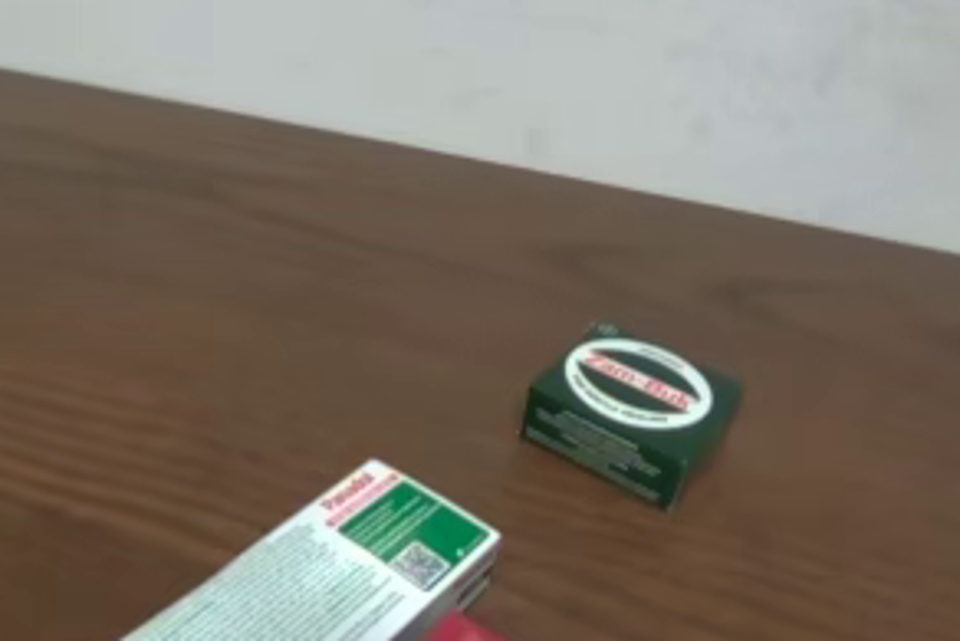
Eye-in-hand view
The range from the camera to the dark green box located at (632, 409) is 38.5 centimeters.
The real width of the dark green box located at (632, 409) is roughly 6.5 centimeters.
